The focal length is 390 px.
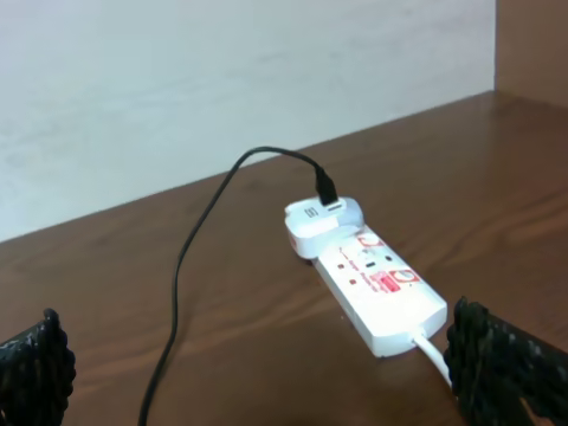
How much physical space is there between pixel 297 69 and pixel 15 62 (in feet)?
1.283

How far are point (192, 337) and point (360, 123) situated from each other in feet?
1.539

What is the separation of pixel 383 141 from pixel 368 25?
0.176 m

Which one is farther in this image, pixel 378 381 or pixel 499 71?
pixel 499 71

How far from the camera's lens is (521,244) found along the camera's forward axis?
1.187ft

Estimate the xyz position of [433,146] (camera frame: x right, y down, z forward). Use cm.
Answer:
(21.1, -9.5, 56.3)

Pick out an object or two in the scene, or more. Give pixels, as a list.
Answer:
- cable (176, 273)

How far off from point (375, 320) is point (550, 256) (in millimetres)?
174

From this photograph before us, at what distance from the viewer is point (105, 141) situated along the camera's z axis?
0.551m

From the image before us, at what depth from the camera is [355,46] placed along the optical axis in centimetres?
59.9

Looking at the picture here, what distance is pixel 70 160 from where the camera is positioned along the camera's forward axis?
0.546 metres

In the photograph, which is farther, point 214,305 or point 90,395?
point 214,305

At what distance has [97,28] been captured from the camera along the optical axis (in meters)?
0.483

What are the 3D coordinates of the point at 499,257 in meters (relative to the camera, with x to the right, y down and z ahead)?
(0.189, 0.039, 0.353)

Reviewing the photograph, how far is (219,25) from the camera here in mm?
527

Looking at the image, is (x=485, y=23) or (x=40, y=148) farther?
(x=485, y=23)

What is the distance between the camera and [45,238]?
21.79 inches

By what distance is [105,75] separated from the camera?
0.511m
